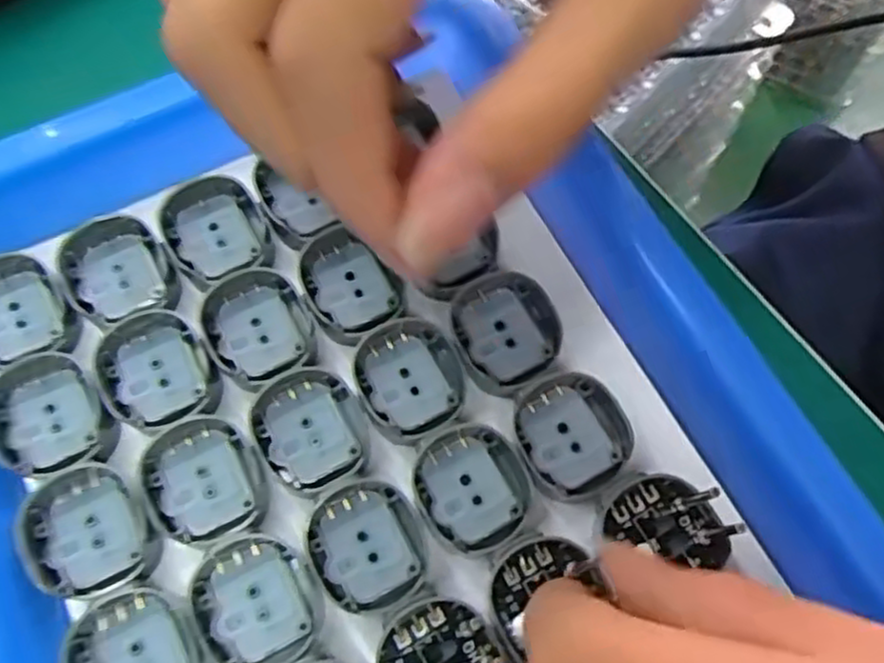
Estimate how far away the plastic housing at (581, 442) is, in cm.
17.8
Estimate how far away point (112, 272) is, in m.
0.189
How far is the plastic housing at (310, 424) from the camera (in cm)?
17.9
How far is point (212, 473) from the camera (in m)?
0.171
